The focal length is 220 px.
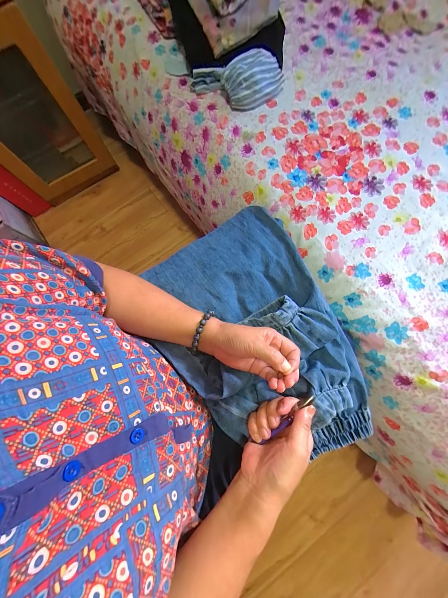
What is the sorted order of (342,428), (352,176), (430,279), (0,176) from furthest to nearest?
(0,176), (352,176), (430,279), (342,428)

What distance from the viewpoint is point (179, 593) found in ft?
0.75

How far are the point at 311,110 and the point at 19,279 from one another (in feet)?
1.97

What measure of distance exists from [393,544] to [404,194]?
3.556 ft

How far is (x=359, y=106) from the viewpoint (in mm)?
455

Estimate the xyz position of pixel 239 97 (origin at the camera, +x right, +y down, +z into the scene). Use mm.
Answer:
(31, -410, 443)

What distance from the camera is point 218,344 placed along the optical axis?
309mm

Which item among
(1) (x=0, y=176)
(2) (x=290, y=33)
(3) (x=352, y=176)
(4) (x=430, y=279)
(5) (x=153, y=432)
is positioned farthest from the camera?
(1) (x=0, y=176)

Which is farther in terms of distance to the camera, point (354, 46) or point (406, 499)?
point (406, 499)

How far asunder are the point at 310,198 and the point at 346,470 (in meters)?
0.89

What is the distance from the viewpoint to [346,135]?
1.473ft

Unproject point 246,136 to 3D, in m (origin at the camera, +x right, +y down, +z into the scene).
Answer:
(0.048, -0.351, 0.470)

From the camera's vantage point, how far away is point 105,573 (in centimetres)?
15.4

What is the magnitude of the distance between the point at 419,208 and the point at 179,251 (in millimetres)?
467

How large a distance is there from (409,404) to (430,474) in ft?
0.49

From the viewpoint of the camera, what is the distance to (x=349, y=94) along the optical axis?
1.509 ft

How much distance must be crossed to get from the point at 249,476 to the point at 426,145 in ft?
2.15

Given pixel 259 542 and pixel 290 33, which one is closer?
pixel 259 542

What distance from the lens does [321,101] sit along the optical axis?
0.47m

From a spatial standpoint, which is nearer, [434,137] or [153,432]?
[153,432]

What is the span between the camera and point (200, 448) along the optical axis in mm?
320

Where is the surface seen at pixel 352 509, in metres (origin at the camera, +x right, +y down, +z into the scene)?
(0.435, 0.711, 0.735)

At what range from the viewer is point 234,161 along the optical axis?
48.0cm
